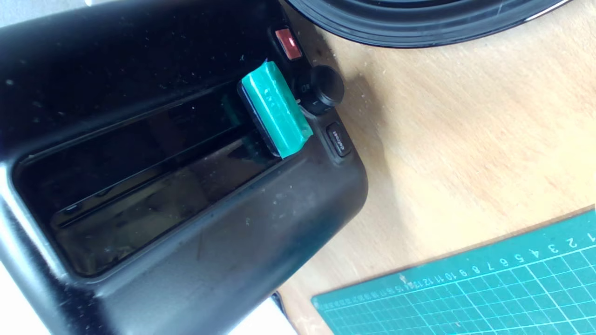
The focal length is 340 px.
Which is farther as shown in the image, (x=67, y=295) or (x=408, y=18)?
(x=408, y=18)

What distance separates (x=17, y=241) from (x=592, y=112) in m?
0.304

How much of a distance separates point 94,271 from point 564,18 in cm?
27.6

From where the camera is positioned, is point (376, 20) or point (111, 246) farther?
point (376, 20)

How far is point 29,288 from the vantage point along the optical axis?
0.527ft

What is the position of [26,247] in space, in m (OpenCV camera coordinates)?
(-0.119, 0.033, 0.158)

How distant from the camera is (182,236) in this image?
18.9cm

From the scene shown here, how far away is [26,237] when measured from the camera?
157 millimetres

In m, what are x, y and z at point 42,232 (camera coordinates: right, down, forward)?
(-0.113, 0.026, 0.159)

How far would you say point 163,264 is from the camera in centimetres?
18.1

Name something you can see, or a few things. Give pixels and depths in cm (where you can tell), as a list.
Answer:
- red button [287, 43]
- lever [275, 109]: 21.9 cm
- black knob [323, 89]: 25.3 cm

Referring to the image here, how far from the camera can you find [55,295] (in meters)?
0.160

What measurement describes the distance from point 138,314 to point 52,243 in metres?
0.053

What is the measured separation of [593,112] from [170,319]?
0.259 meters

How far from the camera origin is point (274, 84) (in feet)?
0.708

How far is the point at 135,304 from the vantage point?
0.173 meters

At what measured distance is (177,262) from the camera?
185mm
